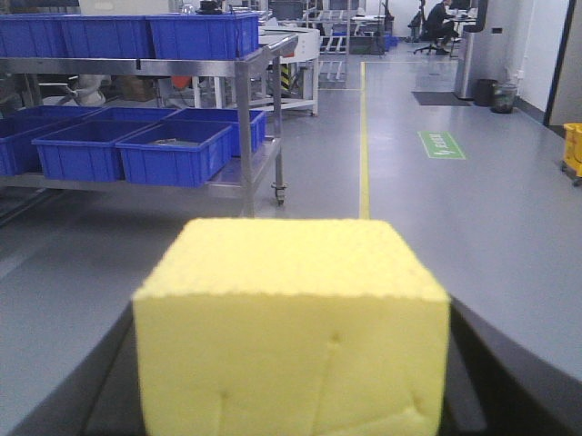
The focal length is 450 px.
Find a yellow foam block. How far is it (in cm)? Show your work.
Position in the image: (291, 263)
Opposite edges: (134, 327), (449, 327)
Size in the image = 449 - 134 = 315 px
True size ≈ 5.2 cm
Distance = focal length · true size / size in the image = 450 · 5.2 / 315 = 7.4 cm
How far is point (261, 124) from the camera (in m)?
2.270
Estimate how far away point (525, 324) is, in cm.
158.7
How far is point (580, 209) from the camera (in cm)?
241.0
